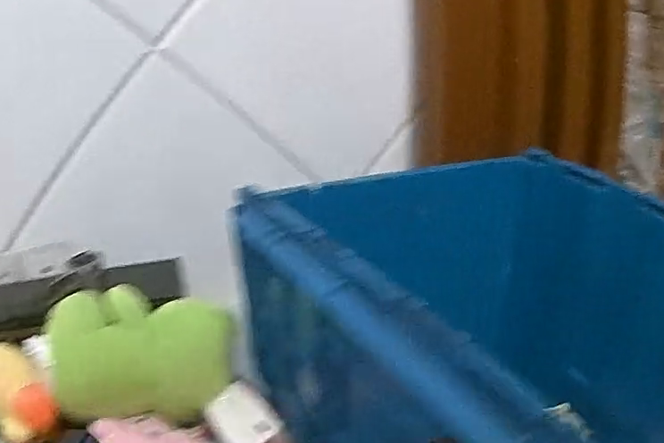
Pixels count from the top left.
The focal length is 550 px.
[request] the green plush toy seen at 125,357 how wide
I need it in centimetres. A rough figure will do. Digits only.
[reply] 13
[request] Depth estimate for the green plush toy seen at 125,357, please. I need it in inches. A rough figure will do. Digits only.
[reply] 21
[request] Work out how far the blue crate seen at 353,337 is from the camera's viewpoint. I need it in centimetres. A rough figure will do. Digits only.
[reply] 33
